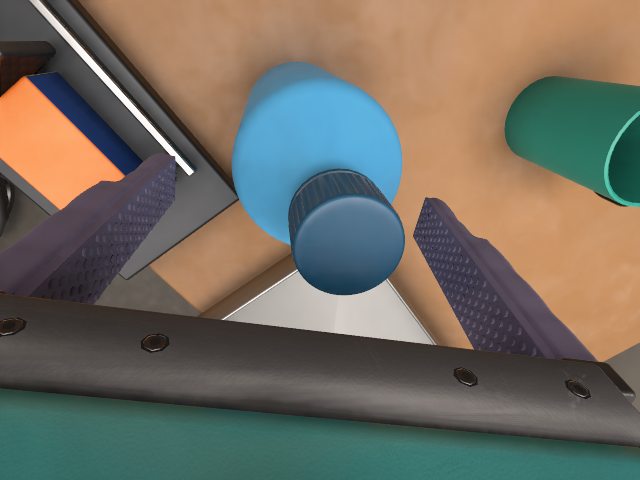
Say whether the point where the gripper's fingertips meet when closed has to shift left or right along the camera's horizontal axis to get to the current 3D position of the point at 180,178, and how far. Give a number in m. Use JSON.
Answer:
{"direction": "left", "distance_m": 0.095}

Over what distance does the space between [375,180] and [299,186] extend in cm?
3.0

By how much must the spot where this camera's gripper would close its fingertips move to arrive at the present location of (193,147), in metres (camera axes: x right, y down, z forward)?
(-0.083, -0.046, 0.080)

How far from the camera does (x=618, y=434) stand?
2.77 inches

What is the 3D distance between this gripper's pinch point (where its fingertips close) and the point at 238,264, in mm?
168

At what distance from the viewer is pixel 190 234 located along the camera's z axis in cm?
31.9

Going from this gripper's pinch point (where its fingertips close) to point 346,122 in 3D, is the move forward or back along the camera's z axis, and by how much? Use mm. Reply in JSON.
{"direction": "back", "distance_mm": 63}

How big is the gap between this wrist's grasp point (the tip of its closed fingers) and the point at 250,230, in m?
0.145

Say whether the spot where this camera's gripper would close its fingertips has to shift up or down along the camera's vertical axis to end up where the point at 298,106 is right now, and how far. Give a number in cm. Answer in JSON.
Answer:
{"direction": "up", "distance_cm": 2.8}

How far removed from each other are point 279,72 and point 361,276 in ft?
0.501

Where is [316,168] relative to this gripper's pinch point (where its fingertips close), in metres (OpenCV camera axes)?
(0.009, -0.002, -0.074)

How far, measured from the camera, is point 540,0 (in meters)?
0.287

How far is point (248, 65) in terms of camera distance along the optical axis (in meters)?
0.283

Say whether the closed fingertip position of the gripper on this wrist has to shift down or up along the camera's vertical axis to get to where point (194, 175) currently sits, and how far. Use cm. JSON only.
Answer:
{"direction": "up", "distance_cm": 2.7}

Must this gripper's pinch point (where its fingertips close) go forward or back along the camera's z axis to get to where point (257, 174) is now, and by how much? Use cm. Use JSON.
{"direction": "back", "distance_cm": 5.6}

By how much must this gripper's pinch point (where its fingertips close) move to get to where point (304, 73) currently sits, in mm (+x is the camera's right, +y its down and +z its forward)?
(3, -54, -27)

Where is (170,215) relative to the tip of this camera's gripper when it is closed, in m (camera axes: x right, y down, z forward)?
(-0.108, 0.003, 0.101)

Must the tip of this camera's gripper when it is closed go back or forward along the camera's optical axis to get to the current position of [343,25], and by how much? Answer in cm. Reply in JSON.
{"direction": "forward", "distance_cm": 7.2}

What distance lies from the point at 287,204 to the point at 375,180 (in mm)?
33

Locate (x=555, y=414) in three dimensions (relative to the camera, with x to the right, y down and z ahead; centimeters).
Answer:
(4.3, 3.2, 7.2)
